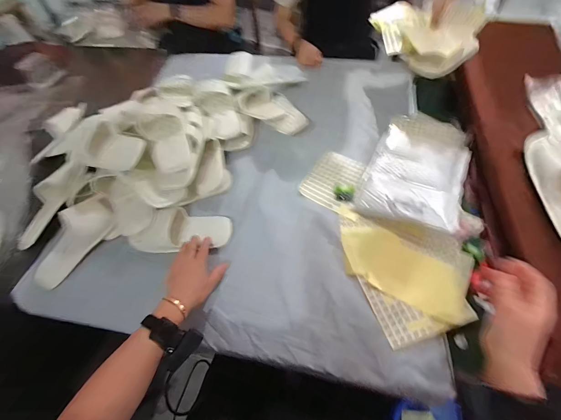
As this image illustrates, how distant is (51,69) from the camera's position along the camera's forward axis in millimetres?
1020

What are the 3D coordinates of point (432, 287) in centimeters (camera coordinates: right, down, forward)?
(28.8, 14.6, 52.5)

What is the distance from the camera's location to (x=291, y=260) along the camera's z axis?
595 millimetres

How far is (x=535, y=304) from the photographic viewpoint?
35.5cm

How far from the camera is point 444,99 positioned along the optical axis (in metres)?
0.817

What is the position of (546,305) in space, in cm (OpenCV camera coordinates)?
(34.0, 12.3, 35.5)

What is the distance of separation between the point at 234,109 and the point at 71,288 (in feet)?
1.942

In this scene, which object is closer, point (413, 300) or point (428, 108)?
point (413, 300)

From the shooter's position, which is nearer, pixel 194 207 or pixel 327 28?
pixel 194 207

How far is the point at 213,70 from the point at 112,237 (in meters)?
0.637

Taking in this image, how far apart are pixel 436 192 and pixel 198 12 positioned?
115.6 cm

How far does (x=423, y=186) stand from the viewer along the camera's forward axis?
644 millimetres

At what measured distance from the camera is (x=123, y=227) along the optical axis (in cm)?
64.6

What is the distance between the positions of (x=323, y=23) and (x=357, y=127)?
0.758 meters

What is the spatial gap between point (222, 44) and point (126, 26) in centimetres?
44.5

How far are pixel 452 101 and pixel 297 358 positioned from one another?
31.68 inches

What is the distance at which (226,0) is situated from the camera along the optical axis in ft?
3.737

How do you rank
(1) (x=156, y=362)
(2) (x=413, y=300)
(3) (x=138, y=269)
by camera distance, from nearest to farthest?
(1) (x=156, y=362)
(2) (x=413, y=300)
(3) (x=138, y=269)

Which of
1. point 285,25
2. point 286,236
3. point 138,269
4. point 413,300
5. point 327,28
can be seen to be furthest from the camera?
point 327,28

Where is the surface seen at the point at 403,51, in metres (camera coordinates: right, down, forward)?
(0.331, -0.427, 0.746)

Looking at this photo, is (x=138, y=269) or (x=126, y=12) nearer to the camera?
(x=138, y=269)

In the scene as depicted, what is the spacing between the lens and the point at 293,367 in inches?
19.47

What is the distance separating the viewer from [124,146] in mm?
717
